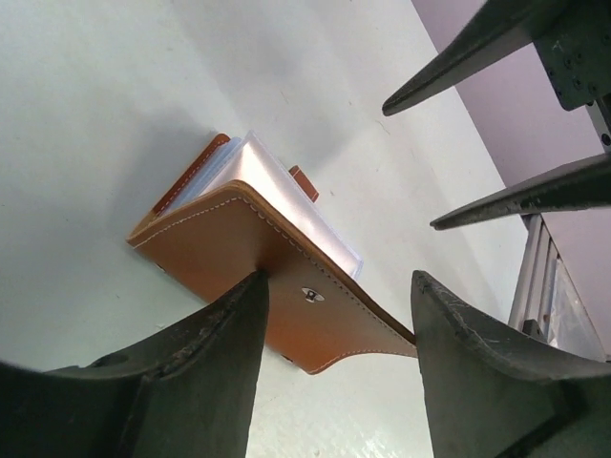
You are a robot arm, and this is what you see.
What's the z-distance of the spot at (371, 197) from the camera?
Roughly 292 mm

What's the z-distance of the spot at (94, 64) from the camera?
Roughly 179 mm

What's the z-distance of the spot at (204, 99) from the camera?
Roughly 214 mm

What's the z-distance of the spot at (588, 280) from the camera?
Roughly 587 mm

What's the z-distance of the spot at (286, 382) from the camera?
Roughly 199 mm

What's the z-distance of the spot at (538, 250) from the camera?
Roughly 523 mm

